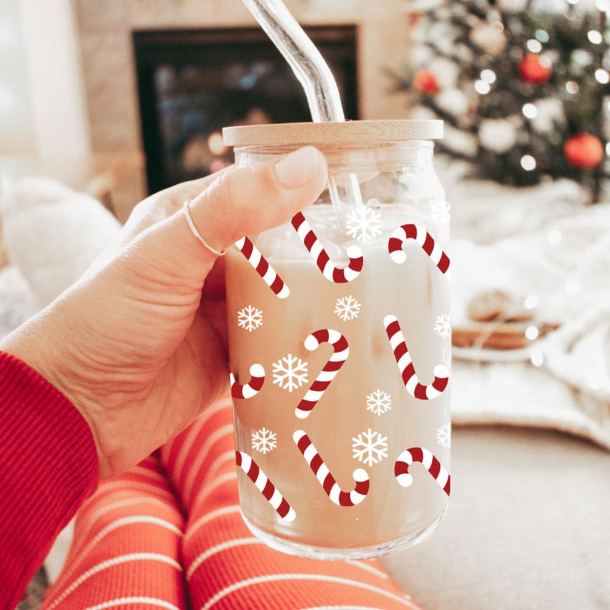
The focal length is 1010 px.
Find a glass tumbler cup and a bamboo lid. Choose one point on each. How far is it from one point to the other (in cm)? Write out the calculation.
Glass tumbler cup: at (342, 346), depth ≈ 34.5 cm
Bamboo lid: at (334, 131), depth ≈ 32.7 cm
Difference across the image ≈ 7.1 cm
Depth difference = 34.5 − 32.7 = 1.8 cm
Distance = √(difference across the image² + depth difference²) = √(7.1² + 1.8²) = 7.3 cm
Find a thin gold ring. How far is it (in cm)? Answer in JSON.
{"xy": [197, 231], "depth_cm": 36.3}
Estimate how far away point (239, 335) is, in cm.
36.3
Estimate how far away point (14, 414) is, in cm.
38.7
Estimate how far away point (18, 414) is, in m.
0.388
